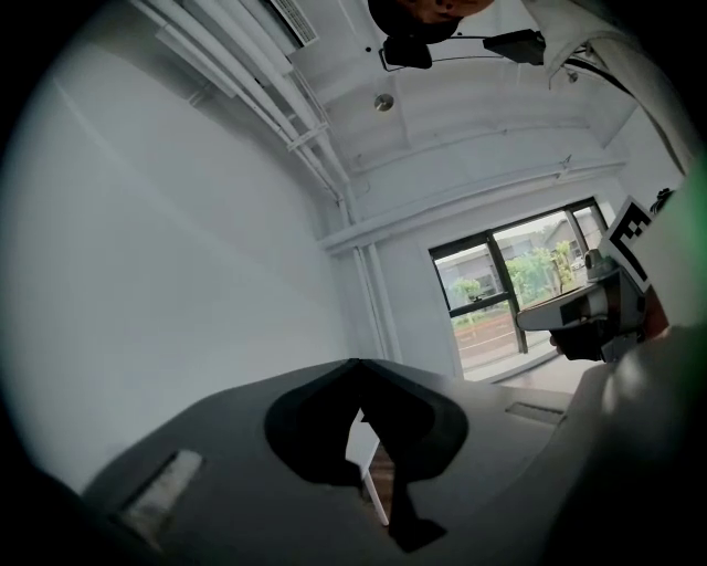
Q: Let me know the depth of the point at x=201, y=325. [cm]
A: About 53cm.
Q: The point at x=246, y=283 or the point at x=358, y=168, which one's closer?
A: The point at x=246, y=283.
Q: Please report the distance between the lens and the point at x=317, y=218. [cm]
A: About 193cm.
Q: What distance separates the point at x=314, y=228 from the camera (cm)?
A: About 179cm.
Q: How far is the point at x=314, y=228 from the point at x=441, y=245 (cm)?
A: About 151cm.
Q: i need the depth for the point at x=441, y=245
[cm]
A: About 187cm.
